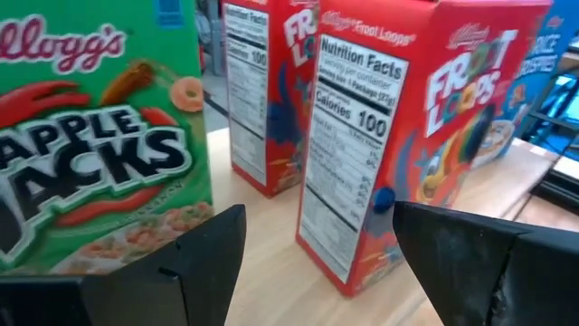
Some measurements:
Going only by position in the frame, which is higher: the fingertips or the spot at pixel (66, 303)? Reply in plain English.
In the frame, the fingertips appear higher than the spot at pixel (66, 303).
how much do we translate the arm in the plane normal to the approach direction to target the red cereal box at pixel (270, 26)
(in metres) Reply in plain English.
I'd say 0.020 m to the left and 0.069 m up.
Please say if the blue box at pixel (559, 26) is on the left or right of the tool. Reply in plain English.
Pretty sure it's right.
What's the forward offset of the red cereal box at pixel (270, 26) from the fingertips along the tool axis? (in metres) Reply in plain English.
The red cereal box at pixel (270, 26): 0.049 m.
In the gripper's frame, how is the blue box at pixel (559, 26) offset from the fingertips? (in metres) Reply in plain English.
The TCP reaches the blue box at pixel (559, 26) after a tool-frame translation of 0.157 m to the right, 0.075 m up and 0.105 m forward.
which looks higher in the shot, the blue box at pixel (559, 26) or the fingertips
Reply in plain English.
The blue box at pixel (559, 26) is higher in the shot.
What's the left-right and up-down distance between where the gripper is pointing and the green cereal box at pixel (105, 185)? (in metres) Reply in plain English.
0.068 m to the left and 0.019 m up.
